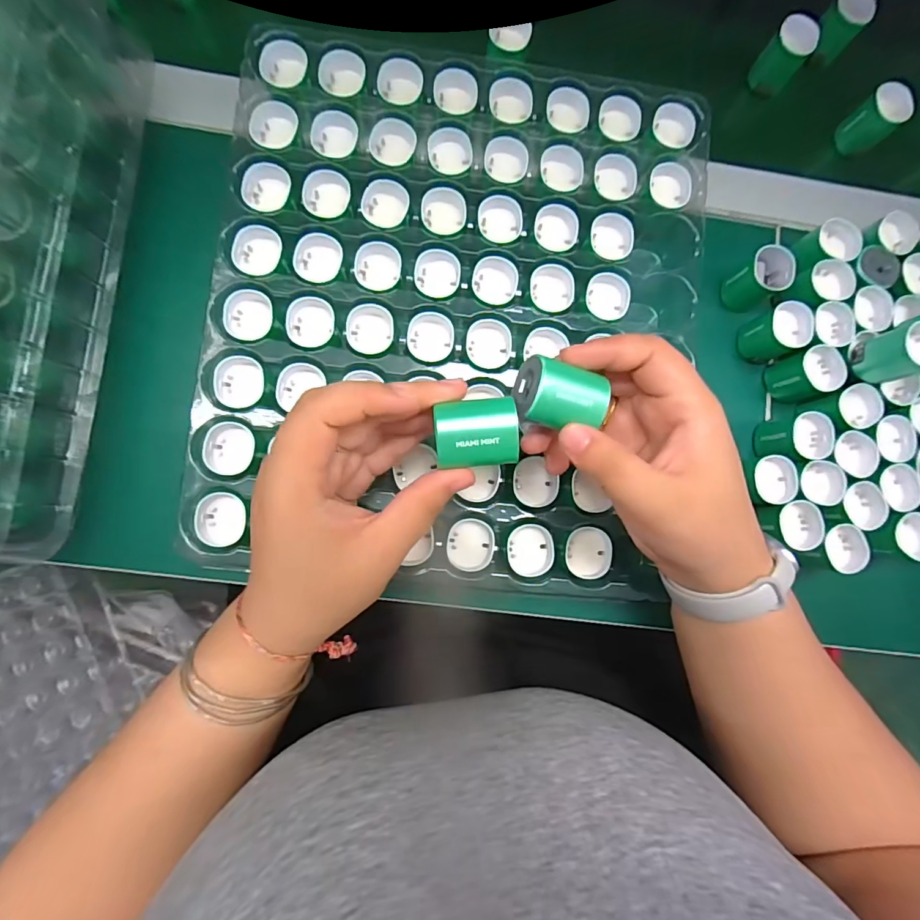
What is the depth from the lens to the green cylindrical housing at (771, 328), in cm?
31.7
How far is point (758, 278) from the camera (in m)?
0.304
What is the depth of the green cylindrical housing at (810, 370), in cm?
31.6
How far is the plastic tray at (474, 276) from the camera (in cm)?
29.4
